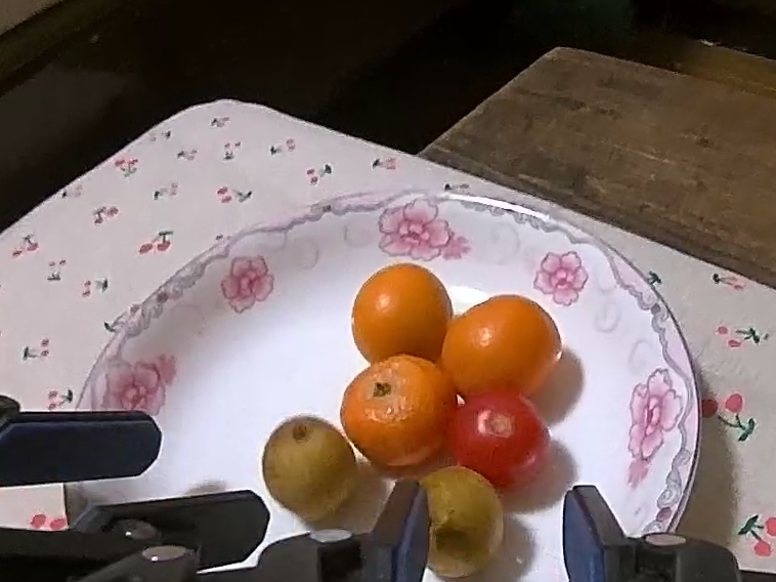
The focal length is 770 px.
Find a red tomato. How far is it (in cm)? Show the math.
Pixel: (499, 439)
Opposite edges: (457, 410), (540, 461)
Size in pixels = sqrt((540 - 457)^2 + (461 - 410)^2) = 97 px
True size: about 2.7 cm
Depth = focal length * true size / size in pixels = 770 * 2.7 / 97 = 21.4 cm
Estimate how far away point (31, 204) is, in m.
0.38
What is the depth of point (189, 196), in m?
0.34
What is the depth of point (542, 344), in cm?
22.2
